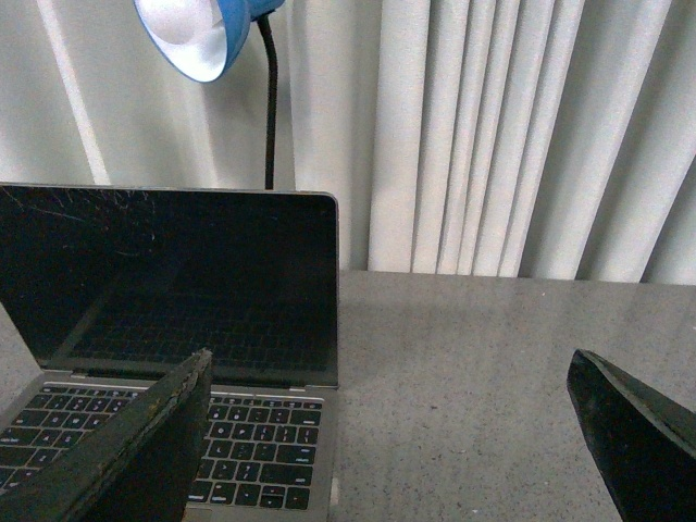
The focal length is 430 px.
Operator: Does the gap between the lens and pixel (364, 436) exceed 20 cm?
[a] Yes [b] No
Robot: a
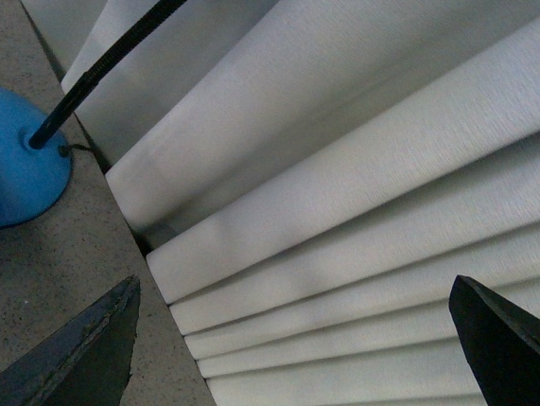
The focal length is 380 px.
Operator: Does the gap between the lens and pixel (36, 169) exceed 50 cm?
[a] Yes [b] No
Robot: b
